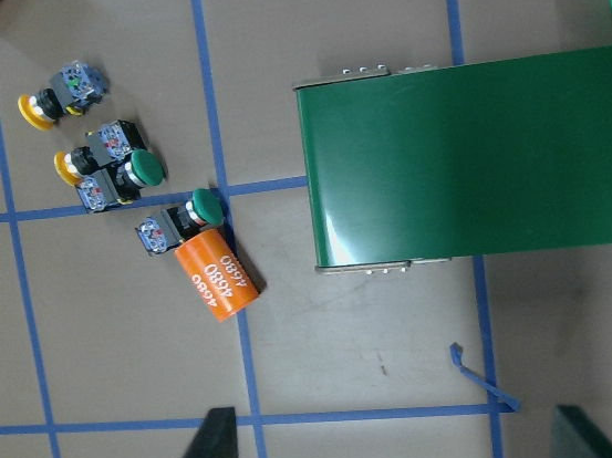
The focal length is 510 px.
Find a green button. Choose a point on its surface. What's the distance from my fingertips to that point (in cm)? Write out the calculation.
Where the fingertips would meet: at (396, 411), depth ≈ 16.0 cm
Green button: at (207, 206), depth ≈ 48.6 cm
Forward = object depth - fingertip depth = 48.6 - 16.0 = 32.6 cm
Right of the fingertips ≈ -15.5 cm
Down from the fingertips ≈ -7.6 cm
Total distance = √(forward² + right² + down²) = √(32.6² + (-15.5)² + (-7.6)²) = 36.9 cm
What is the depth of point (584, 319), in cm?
47.3
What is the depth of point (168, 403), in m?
0.542
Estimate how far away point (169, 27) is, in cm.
49.6
